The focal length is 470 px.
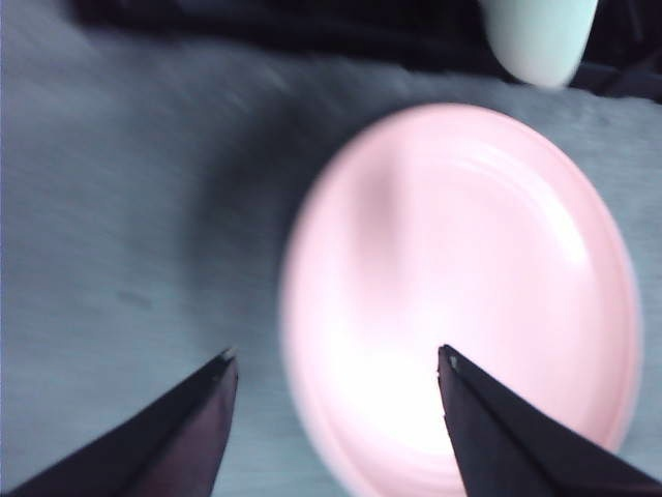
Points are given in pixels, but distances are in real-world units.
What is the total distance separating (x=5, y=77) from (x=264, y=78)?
10.8 centimetres

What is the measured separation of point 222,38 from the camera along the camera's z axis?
222 mm

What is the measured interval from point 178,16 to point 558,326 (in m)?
0.25

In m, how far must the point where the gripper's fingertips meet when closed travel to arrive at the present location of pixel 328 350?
0.11

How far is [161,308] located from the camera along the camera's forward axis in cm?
20.7

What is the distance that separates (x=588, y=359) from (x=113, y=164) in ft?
0.89

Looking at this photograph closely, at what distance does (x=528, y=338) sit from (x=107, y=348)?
0.21m

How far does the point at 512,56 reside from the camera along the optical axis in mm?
191

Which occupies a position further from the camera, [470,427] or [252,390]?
[252,390]

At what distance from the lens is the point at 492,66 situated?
10.38 inches

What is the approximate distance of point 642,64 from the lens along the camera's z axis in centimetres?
27.3

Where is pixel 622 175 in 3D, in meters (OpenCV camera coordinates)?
(0.181, -0.047, 0.302)

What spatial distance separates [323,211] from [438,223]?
6.7 cm

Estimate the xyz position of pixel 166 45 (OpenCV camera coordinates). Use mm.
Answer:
(-79, -93, 215)

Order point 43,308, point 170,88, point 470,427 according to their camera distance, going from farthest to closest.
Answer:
point 170,88 > point 43,308 > point 470,427

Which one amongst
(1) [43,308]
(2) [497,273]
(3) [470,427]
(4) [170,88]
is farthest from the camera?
(2) [497,273]

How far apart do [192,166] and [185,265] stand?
0.05 metres

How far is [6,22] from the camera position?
194mm

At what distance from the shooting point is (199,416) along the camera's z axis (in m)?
0.10

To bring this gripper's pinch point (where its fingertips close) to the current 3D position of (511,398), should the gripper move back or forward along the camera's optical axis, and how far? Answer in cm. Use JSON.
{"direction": "back", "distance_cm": 3.0}

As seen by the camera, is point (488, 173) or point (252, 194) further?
point (488, 173)

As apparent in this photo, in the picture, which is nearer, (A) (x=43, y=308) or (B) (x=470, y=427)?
(B) (x=470, y=427)

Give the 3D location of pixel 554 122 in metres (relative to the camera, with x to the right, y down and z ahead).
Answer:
(0.132, -0.078, 0.289)

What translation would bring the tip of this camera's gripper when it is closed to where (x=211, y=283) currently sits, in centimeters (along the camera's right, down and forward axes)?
(-5.9, -1.4, 9.1)

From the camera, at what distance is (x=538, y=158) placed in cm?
26.3

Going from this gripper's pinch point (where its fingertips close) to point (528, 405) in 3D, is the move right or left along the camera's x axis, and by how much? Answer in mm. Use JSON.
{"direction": "right", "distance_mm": 35}

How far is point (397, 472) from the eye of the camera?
229 mm
